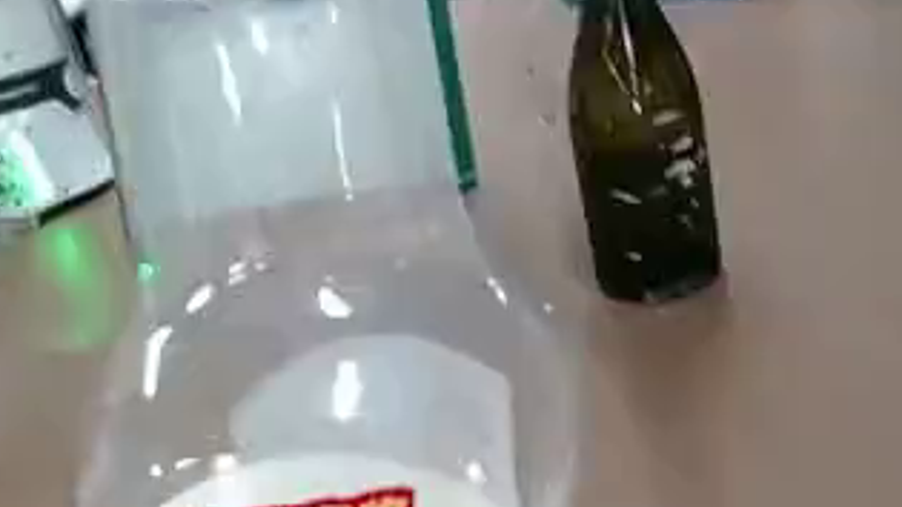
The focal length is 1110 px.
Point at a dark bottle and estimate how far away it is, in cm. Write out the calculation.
Location: (634, 95)
Edges: (571, 71), (684, 55)
Size in pixels = sqrt((684 - 571)**2 + (71 - 55)**2) = 114 px
Real size ~ 7.1 cm
Distance = focal length * real size / size in pixels = 1110 * 7.1 / 114 = 69.1 cm
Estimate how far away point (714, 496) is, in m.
0.539
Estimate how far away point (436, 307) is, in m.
0.117
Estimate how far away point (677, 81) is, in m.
0.683
